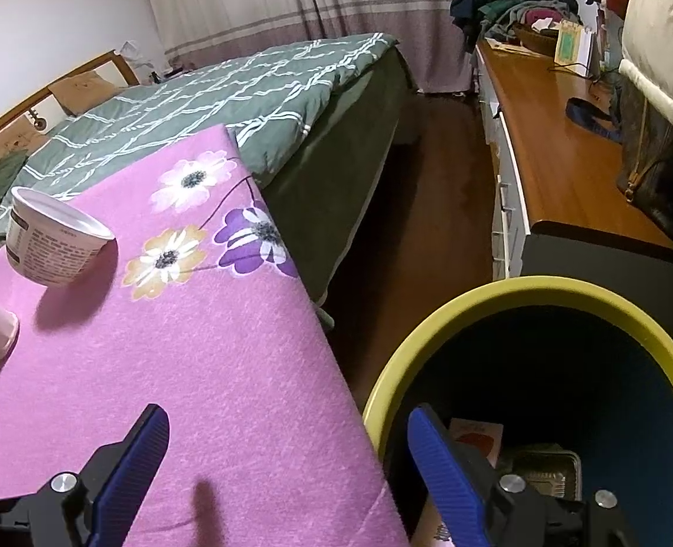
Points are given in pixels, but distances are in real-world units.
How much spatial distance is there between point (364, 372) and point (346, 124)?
718 mm

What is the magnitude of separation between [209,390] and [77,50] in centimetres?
309.6

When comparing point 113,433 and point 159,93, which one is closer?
point 113,433

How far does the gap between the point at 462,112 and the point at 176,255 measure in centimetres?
253.3

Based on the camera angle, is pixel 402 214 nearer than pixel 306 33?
Yes

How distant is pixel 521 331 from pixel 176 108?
1.59 metres

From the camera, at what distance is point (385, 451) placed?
0.547ft

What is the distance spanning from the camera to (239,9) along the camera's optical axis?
2310 millimetres

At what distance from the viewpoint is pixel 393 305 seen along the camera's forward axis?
117.1 cm

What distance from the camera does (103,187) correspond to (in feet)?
0.98

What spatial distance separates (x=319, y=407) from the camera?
0.13 m

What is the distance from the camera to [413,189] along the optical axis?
5.388 ft

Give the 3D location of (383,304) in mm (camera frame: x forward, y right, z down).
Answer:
(1182, 154, 100)

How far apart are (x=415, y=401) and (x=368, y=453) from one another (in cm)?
8.7

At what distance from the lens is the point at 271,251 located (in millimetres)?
197

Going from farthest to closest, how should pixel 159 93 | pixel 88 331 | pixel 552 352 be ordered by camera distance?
pixel 159 93, pixel 552 352, pixel 88 331

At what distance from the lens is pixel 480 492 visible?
0.224 ft

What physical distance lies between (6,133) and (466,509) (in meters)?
2.61

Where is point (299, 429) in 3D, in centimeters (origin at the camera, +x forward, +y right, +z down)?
(12.5, -1.3, 5.7)

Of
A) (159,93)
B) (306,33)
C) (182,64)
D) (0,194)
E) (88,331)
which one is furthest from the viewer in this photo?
(182,64)

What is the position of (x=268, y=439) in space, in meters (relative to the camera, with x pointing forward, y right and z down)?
(0.123, -0.024, 0.062)

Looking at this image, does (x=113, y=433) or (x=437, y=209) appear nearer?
(x=113, y=433)

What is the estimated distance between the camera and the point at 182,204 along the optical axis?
0.828 ft
